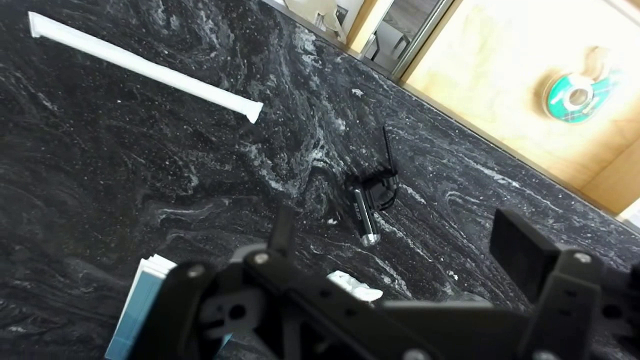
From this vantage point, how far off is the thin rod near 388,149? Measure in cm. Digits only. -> 39.4
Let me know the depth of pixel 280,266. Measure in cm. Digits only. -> 11.1
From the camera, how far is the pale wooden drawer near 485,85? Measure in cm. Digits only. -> 49.6
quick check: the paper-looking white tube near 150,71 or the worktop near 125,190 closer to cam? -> paper-looking white tube
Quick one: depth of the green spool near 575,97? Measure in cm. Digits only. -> 48.5
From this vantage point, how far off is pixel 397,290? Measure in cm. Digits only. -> 49.8
